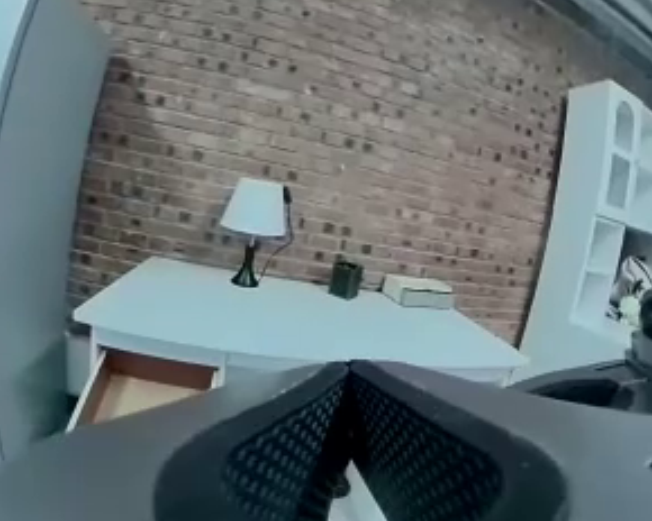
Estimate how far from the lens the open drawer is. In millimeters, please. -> 840
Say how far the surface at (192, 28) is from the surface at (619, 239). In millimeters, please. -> 2180
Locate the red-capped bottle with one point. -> No red-capped bottle in view
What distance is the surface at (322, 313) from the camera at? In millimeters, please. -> 1068
